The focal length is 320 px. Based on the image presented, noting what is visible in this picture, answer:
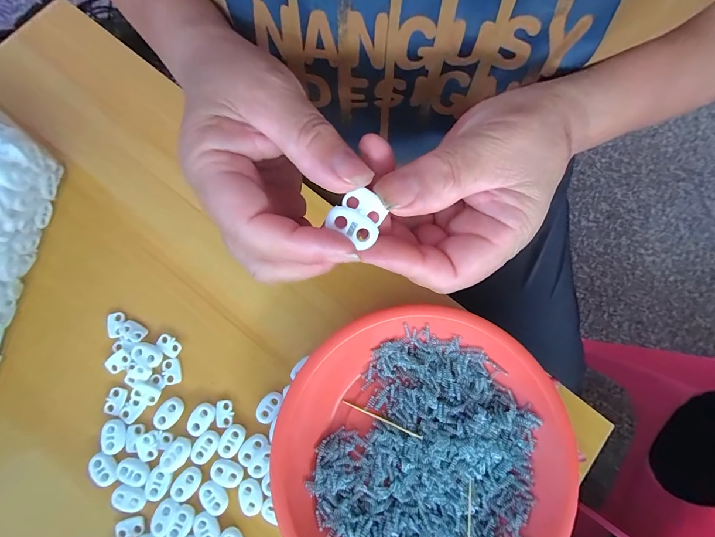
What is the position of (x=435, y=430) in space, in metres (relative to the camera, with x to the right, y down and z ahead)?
(0.054, 0.112, 0.224)

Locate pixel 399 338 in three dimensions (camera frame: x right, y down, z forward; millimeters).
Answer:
(30, 51, 237)

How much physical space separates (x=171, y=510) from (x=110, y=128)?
0.305 meters

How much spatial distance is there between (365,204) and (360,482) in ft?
0.641

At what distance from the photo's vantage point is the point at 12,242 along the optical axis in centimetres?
22.5

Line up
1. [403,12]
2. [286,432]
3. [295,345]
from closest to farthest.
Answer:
1. [403,12]
2. [286,432]
3. [295,345]

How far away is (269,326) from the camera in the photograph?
0.822 ft

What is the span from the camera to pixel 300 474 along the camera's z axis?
0.216 meters

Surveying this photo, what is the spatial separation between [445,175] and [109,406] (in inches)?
10.81

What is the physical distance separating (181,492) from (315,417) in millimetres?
103

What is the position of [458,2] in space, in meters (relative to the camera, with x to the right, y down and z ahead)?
(0.049, -0.129, 0.157)

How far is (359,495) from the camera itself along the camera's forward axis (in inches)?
8.69

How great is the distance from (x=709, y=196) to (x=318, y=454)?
3.999 feet

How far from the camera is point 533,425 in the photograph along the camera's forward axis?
223 mm

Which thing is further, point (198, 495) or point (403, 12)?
point (198, 495)

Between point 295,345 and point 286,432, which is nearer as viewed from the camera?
point 286,432

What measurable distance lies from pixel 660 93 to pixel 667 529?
49.7cm

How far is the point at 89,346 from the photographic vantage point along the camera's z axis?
24.9cm

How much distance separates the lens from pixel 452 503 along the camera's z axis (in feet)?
0.714

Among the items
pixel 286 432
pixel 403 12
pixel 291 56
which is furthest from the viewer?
pixel 286 432

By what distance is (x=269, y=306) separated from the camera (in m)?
0.254

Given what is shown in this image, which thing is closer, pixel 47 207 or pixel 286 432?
pixel 286 432

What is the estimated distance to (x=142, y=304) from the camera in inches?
9.82
